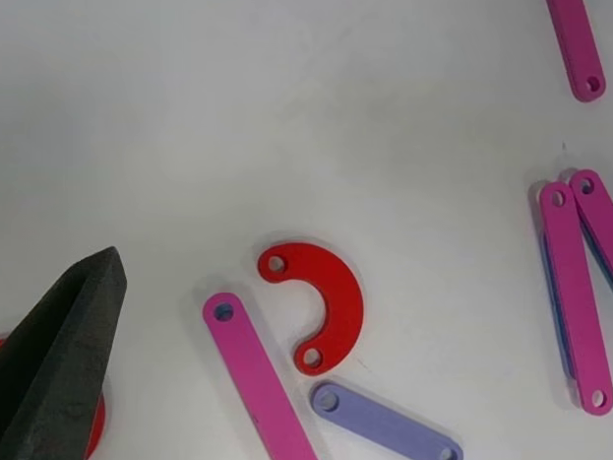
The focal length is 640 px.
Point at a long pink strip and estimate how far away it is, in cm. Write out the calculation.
Position in the image: (562, 228)
Endpoints: (551, 183), (598, 415)
Size in pixels = √((598 - 551)² + (415 - 183)²) = 237 px
True size ≈ 13.0 cm
Depth = focal length · true size / size in pixels = 640 · 13.0 / 237 = 35.1 cm
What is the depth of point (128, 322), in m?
0.308
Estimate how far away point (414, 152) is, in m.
0.344
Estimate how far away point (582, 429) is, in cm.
35.6
